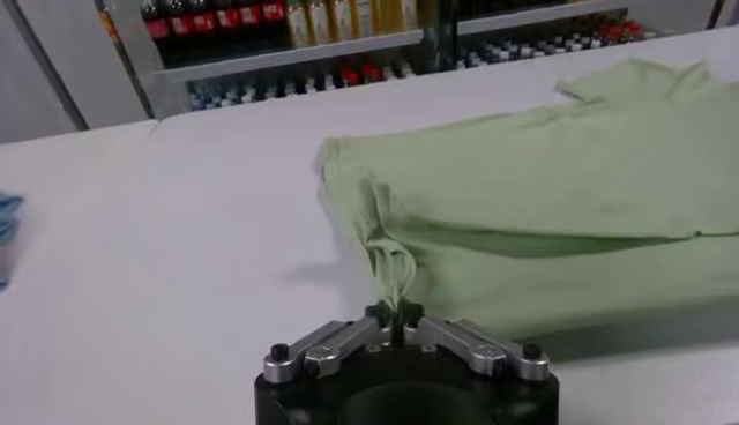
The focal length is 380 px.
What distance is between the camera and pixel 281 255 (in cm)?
33.3

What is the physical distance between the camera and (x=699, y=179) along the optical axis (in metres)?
0.326

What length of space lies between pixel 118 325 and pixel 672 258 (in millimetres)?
414

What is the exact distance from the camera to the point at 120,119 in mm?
1899

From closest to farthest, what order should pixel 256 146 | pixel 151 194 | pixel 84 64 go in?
pixel 151 194, pixel 256 146, pixel 84 64

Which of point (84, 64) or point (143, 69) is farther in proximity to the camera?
point (84, 64)

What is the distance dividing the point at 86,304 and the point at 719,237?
496 millimetres

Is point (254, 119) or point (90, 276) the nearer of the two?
point (90, 276)

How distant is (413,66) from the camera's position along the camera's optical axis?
55.21 inches

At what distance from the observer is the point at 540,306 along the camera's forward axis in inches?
9.93

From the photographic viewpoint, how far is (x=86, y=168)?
517mm

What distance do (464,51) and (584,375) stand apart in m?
1.507

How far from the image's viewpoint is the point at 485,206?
13.58 inches

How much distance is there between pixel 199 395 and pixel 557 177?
0.354 metres

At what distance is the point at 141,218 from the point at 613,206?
455mm

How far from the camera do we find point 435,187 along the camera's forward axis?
1.238 ft

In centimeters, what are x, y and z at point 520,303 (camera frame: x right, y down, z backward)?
(10.1, 5.6, -25.4)

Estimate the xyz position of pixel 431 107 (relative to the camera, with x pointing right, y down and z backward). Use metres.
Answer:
(0.088, -0.158, -0.545)

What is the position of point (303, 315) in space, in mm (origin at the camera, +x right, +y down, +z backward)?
(-49, 71, -278)

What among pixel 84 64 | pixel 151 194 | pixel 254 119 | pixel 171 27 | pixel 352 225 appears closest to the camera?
pixel 352 225

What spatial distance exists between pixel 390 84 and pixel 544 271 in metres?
0.457

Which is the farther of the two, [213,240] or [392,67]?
[392,67]

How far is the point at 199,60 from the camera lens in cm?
121.5
